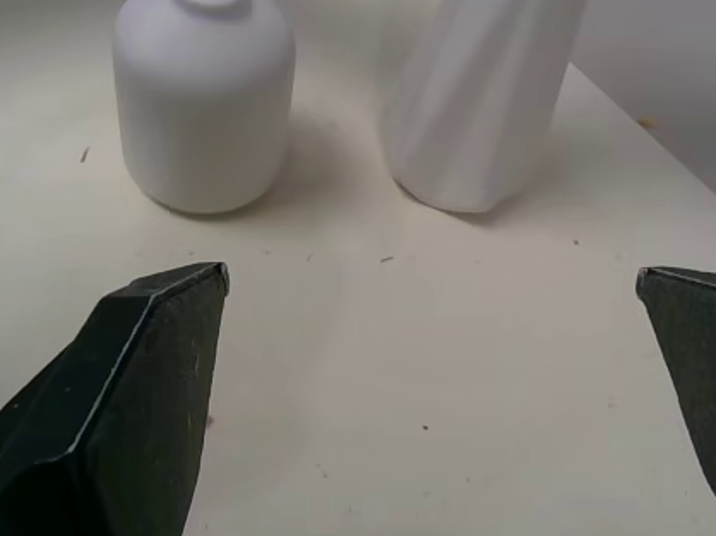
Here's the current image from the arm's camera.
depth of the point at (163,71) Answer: Roughly 0.246 m
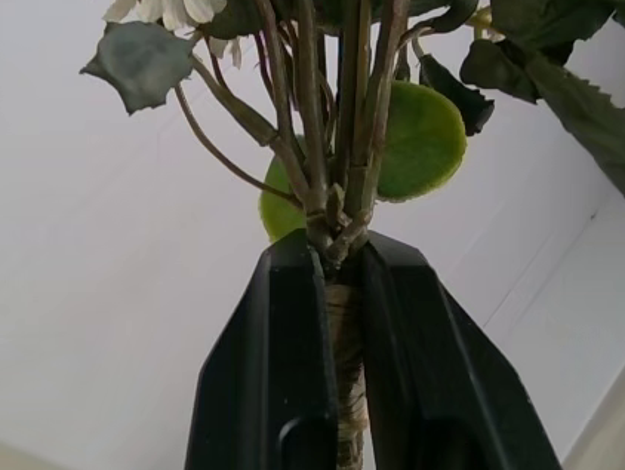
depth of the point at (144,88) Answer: Roughly 0.103 m
